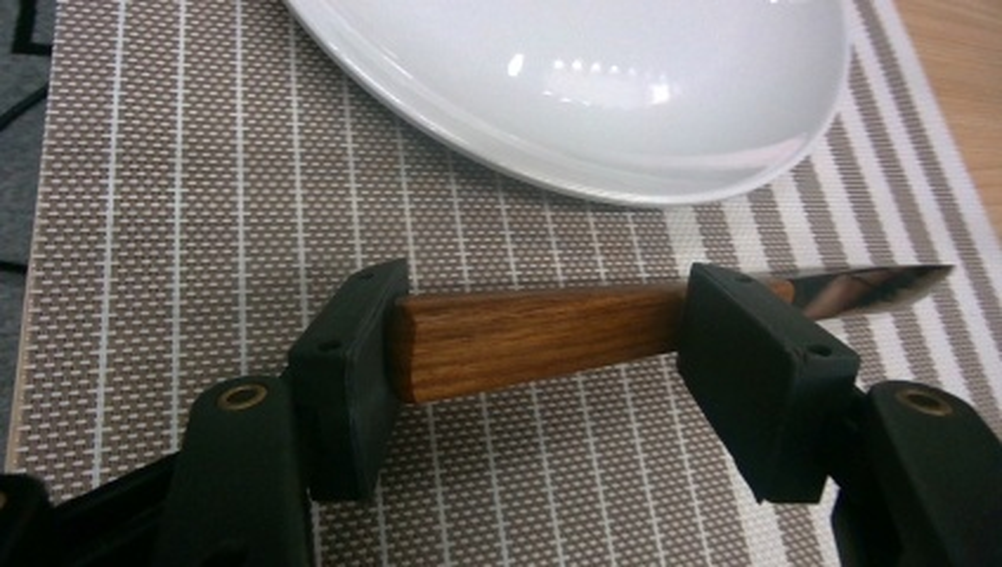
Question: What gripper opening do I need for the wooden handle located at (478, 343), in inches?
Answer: Just about 0.6 inches.

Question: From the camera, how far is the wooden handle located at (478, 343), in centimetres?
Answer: 8.5 centimetres or so.

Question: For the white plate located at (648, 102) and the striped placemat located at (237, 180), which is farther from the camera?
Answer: The white plate is more distant.

